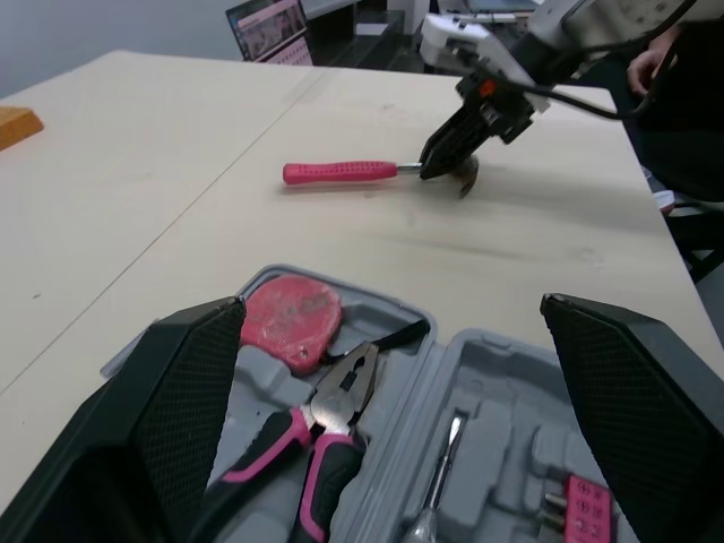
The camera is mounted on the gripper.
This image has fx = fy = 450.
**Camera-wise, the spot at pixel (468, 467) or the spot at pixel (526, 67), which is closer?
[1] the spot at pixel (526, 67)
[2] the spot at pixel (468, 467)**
[2]

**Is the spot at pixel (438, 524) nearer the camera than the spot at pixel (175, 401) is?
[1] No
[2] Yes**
[1]

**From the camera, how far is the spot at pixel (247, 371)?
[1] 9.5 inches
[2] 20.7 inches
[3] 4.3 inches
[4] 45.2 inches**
[1]

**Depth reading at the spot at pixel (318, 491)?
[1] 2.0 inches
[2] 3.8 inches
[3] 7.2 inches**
[3]

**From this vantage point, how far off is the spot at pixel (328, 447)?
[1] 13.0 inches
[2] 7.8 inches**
[2]

